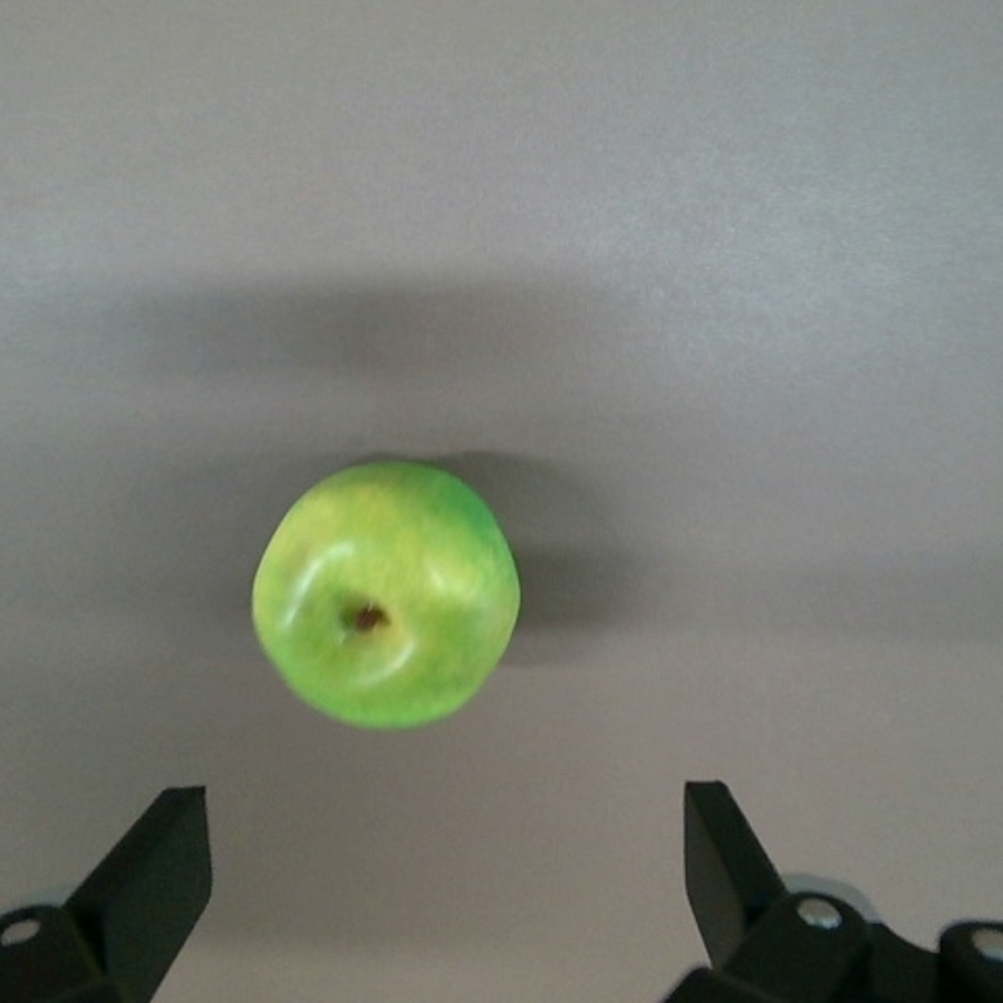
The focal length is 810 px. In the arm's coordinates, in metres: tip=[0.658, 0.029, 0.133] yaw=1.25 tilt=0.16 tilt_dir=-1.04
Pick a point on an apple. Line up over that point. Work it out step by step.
Apple: pixel (385, 584)
Where the gripper would land: (487, 649)
Error right in the picture ≈ -0.027 m
Error up in the picture ≈ 0.022 m
Picture right, in the arm's axes = (cos(yaw), sin(yaw)) = (cos(1.25), sin(1.25)) = (0.315, 0.949)
Picture up, in the arm's axes = (-sin(yaw), cos(yaw)) = (-0.949, 0.315)
Move = error right · picture right + error up · picture up = -0.027 · (0.315, 0.949) + 0.022 · (-0.949, 0.315) = (-0.029, -0.019) m
Goal = tip + move = (0.658, 0.029) + (-0.029, -0.019) = (0.629, 0.010) m
Length of the move = √((-0.029)² + (-0.019)²) = 0.035 m
Lined up before moving (within 0.02 m)? 0.035 ≥ 0.02, so no
